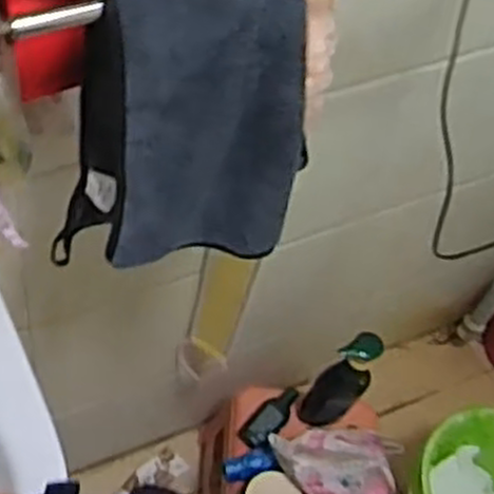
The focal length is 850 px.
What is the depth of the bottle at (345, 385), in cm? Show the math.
Edge pixels: (380, 338), (306, 425)
True span: about 17.5 cm
Span in pixels = sqrt((380 - 306)^2 + (425 - 338)^2) = 114 px
Depth = focal length * true span / span in pixels = 850 * 17.5 / 114 = 130.5 cm
